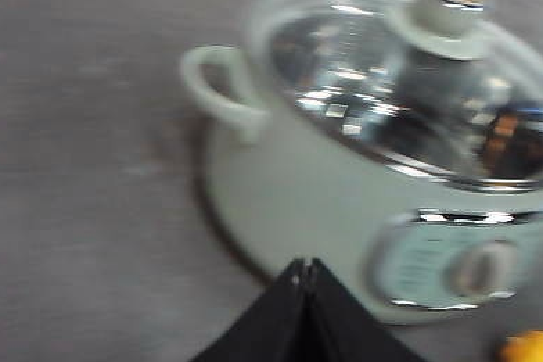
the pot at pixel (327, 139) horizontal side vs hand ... Right
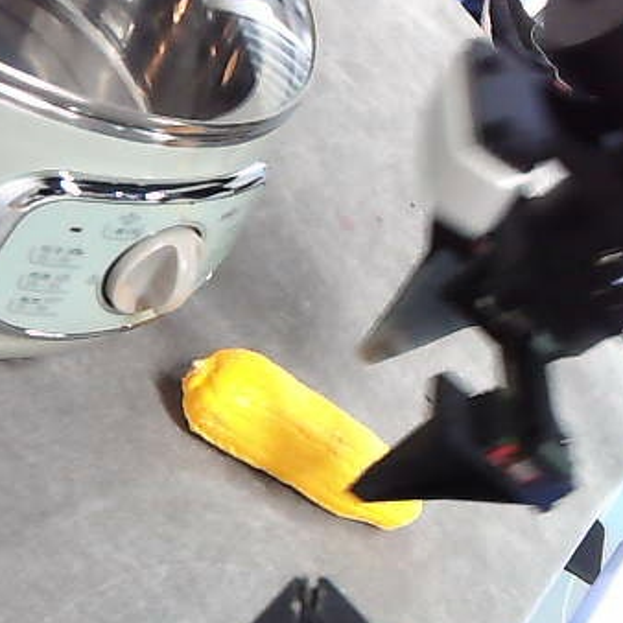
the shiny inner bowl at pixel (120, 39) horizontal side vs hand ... Left
